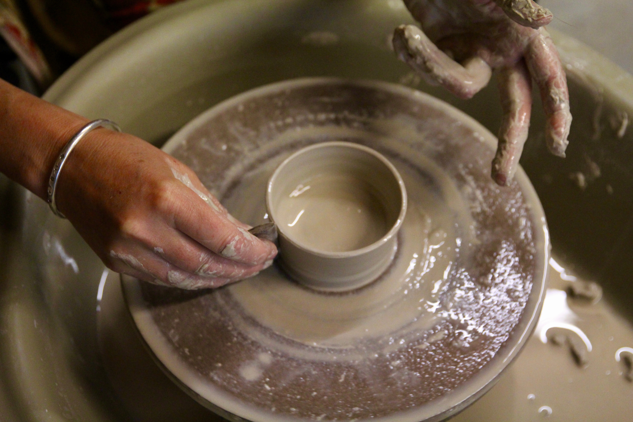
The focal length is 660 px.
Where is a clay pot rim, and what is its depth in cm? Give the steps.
Pixel: (345, 253)
Opposite edges: (267, 188), (405, 212)
Size in the image = √((405 − 267)² + (212 − 188)²) = 140 px
Actual size ≈ 9.0 cm
Depth = focal length × actual size / size in the image = 660 × 9.0 / 140 = 42.4 cm
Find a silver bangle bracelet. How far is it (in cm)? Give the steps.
Pixel: (66, 155)
Opposite edges: (47, 201), (99, 119)
Size in the image = √((99 − 47)² + (201 − 119)²) = 97 px
Actual size ≈ 6.1 cm
Depth = focal length × actual size / size in the image = 660 × 6.1 / 97 = 41.5 cm
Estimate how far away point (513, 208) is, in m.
0.474
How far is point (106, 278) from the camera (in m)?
0.566
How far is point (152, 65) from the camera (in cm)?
59.3
